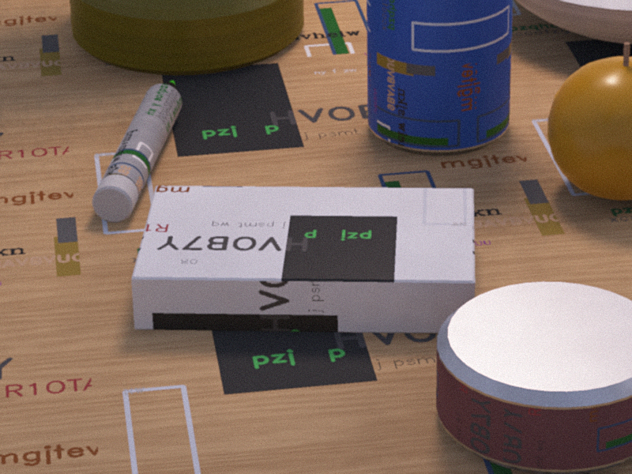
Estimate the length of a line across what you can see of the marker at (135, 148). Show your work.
Real size ≈ 1.8 cm
Endpoints: (121, 141), (156, 159)
Apparent size = √((156 - 121)² + (159 - 141)²) = 39 px
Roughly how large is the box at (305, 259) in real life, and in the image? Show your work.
Real size ≈ 13.4 cm
Endpoints: (137, 258), (474, 261)
Apparent size = √((474 - 137)² + (261 - 258)²) = 337 px
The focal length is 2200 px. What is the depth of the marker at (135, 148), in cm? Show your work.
Depth = focal length × real size / apparent size = 2200 × 1.8 / 39 = 101.5 cm
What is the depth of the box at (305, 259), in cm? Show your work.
Depth = focal length × real size / apparent size = 2200 × 13.4 / 337 = 87.5 cm
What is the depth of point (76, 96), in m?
1.068
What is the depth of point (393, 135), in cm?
100.3
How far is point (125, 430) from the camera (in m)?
0.808
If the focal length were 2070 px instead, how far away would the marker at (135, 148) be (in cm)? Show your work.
Depth = focal length × real size / apparent size = 2070 × 1.8 / 39 = 95.5 cm
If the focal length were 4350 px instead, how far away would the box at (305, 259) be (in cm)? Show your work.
Depth = focal length × real size / apparent size = 4350 × 13.4 / 337 = 173.0 cm
